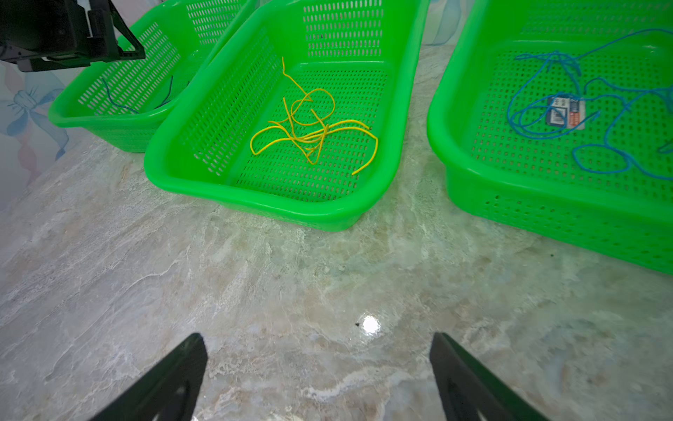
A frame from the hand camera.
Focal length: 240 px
Does the small printed label appear on the right-hand side relative to the gripper? Yes or no?
Answer: Yes.
Approach-axis distance from fingertips to the small printed label, please. Answer in centimeters.
Answer: Approx. 25.7 centimetres.
in gripper frame, up/down to the small printed label? Answer in centimeters.
Answer: 6.2 centimetres up.
